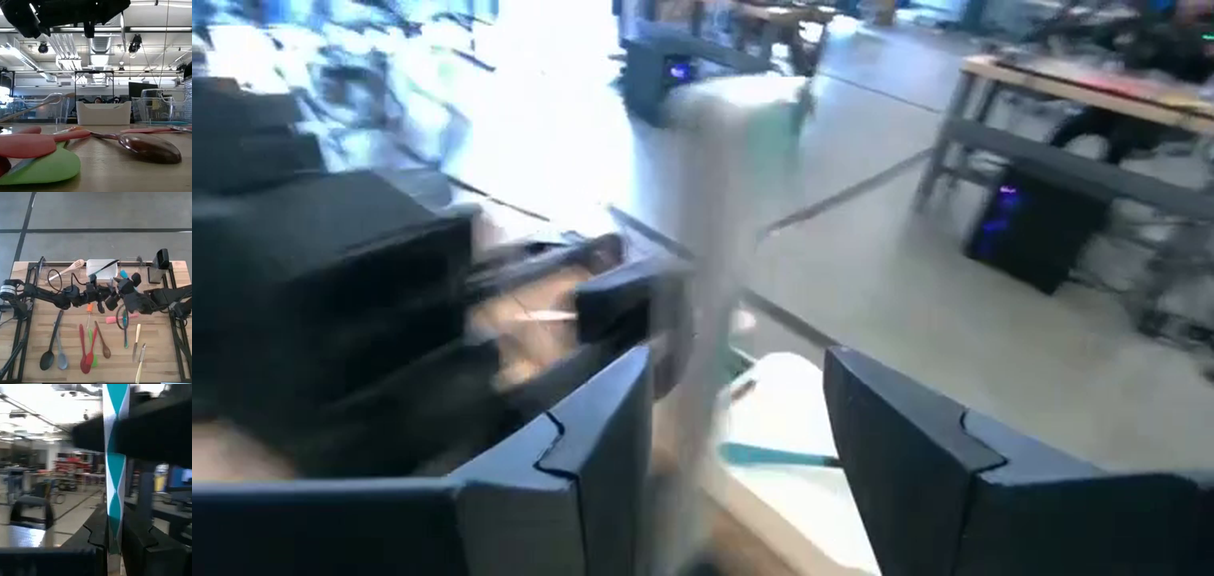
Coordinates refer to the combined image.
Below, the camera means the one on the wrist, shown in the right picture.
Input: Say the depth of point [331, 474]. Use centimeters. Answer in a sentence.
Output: Point [331, 474] has a depth from the camera of 13.7 centimeters.
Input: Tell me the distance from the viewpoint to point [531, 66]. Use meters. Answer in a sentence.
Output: Point [531, 66] sits 4.191 meters from the camera.
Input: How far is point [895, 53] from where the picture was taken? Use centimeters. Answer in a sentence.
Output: Point [895, 53] has a depth from the camera of 496.4 centimeters.
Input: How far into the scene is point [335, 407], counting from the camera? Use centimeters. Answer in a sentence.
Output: Point [335, 407] lies at roughly 13.8 centimeters from the camera.
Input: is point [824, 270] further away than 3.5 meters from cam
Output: no
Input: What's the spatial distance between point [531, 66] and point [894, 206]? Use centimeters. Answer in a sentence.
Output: The real-world distance between point [531, 66] and point [894, 206] is approximately 304.1 centimeters.
